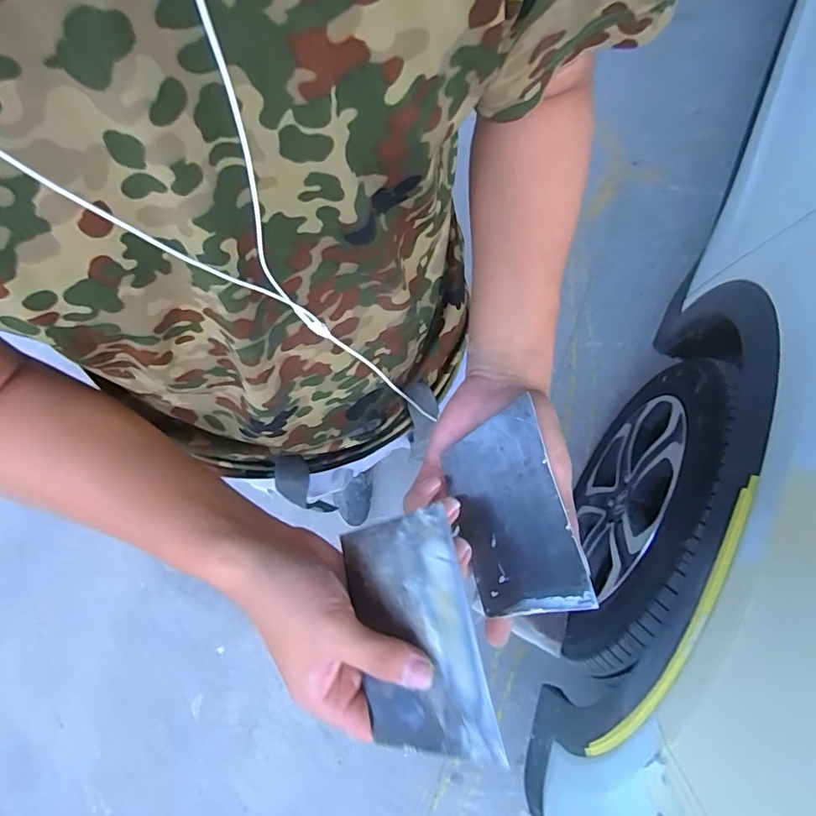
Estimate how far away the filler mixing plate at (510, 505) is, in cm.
32.0
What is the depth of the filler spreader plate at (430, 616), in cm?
29.7
